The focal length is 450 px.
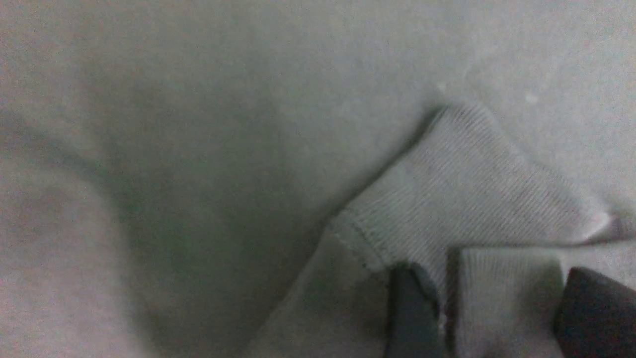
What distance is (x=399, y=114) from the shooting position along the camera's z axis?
0.147 metres

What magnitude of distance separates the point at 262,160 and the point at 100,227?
4.9 cm

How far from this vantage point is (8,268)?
0.121m

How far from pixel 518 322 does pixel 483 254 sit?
0.86 inches

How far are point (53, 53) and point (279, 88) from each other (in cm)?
6.8

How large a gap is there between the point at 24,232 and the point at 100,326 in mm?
33

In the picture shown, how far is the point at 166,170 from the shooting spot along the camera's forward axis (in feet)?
0.437

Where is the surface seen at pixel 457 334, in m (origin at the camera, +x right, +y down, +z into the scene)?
(0.038, 0.043, 0.132)

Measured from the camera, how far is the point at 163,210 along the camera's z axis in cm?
13.0

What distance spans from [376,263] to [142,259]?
0.066 meters

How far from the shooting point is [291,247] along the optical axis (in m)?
0.133

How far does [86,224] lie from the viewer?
0.415 ft

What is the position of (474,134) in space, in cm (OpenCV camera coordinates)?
(4.7, -1.7, 14.5)

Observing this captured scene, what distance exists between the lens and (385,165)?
0.143 metres

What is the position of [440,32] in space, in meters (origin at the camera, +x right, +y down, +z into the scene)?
(0.039, -0.053, 0.154)

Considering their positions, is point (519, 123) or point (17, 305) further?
point (519, 123)

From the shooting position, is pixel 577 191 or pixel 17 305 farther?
pixel 577 191

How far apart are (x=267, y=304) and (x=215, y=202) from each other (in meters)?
0.033

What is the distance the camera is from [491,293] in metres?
0.133

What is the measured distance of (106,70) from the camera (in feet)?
0.449
